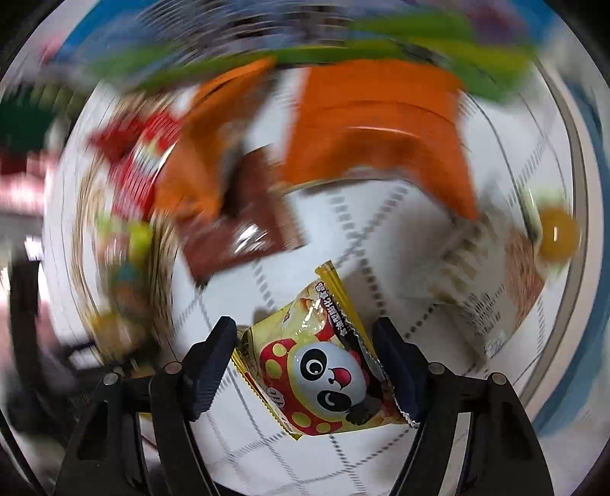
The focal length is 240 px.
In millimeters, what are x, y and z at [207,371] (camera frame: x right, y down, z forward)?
(-36, 42, 75)

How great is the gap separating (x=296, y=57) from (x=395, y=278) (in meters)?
0.15

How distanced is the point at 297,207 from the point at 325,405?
3.91 inches

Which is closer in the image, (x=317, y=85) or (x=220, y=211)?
(x=317, y=85)

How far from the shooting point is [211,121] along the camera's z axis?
126 mm

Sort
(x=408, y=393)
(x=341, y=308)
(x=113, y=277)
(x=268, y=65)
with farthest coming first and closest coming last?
(x=113, y=277) > (x=268, y=65) > (x=341, y=308) > (x=408, y=393)

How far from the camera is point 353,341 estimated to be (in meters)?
0.09

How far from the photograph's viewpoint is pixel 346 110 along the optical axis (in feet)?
0.31

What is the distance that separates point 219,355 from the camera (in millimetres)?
88

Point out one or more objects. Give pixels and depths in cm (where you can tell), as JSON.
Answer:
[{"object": "yellow panda snack packet", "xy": [324, 366], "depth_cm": 8.8}, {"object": "brown packet", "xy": [244, 229], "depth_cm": 13.0}, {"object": "yellow ball", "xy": [557, 237]}]

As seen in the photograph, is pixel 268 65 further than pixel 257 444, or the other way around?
pixel 257 444

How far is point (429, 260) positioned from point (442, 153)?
5.2cm

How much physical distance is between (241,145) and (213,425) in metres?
0.26

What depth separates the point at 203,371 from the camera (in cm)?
7.1

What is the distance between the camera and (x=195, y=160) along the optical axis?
5.03 inches

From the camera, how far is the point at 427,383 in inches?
2.47

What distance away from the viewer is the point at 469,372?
10.0cm

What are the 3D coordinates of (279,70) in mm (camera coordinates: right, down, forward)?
(-18, -134, 126)
